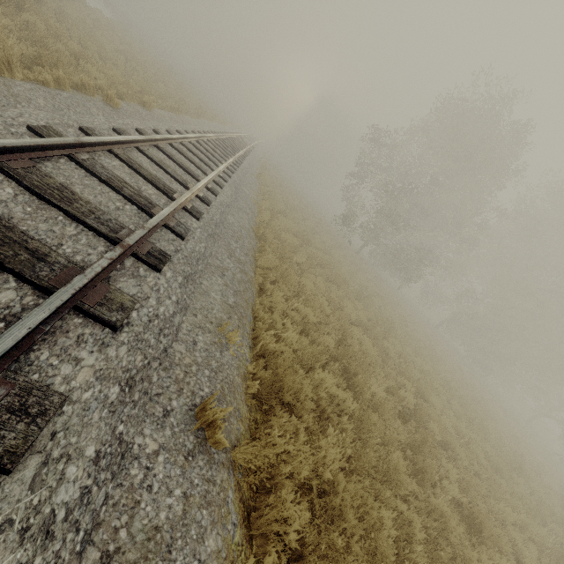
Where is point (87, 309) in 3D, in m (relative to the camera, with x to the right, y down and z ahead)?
(-1.71, 0.24, 2.48)

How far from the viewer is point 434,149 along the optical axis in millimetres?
24797

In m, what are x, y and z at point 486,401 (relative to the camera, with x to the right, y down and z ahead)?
(14.20, 8.31, 19.62)

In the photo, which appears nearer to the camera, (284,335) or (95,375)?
(95,375)

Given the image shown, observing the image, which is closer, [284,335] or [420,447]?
[284,335]

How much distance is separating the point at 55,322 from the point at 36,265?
638 millimetres

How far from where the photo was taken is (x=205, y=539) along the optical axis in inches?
82.0

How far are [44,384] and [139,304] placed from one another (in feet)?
4.00

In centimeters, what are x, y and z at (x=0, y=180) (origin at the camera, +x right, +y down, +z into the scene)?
(-291, -105, 291)

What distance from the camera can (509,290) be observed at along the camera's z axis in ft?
92.0

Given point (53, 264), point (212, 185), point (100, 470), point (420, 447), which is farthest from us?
point (212, 185)

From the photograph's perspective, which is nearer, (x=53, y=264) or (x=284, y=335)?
(x=53, y=264)

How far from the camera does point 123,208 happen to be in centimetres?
418

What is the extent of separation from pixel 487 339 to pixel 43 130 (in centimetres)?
3485

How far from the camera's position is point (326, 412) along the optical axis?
16.7 feet

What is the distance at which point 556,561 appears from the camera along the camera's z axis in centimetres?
741

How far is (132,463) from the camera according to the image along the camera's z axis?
2.08 meters

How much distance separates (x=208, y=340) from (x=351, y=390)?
3779 millimetres

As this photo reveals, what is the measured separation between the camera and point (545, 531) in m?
8.50

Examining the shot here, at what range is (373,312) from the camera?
1405 cm

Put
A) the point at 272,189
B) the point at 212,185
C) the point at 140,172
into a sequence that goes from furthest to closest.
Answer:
the point at 272,189, the point at 212,185, the point at 140,172

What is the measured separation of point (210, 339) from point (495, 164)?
2710 cm
